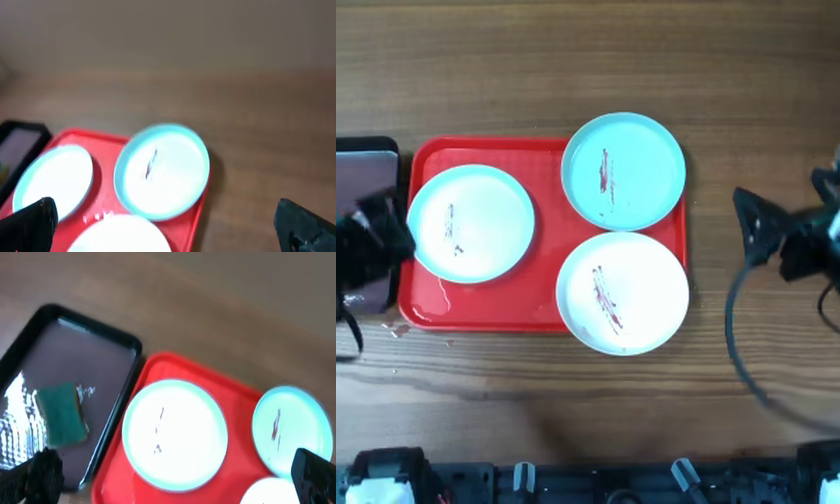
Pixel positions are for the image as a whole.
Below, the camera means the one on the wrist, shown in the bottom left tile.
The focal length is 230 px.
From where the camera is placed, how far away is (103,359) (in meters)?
0.429

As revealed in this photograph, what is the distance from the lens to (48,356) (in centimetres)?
40.6

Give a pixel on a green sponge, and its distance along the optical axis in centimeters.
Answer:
(63, 415), 34.9 centimeters

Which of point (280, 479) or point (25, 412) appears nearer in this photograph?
point (25, 412)

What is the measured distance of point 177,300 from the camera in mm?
541

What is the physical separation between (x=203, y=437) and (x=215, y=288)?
383 millimetres

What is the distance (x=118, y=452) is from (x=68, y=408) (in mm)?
103

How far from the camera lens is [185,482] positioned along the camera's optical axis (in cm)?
37.7

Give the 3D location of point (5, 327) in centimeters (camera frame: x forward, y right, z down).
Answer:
(41.2, -28.2, -8.8)

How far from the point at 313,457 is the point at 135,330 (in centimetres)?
43.4

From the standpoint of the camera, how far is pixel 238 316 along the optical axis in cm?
57.2

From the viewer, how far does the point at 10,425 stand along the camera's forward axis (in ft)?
1.145

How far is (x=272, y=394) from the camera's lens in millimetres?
469

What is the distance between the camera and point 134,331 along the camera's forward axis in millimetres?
476

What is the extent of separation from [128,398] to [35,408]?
145 millimetres

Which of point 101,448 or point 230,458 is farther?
point 230,458

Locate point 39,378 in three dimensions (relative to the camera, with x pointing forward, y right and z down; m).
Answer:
(0.387, -0.211, 0.000)

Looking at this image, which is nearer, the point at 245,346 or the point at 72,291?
the point at 72,291
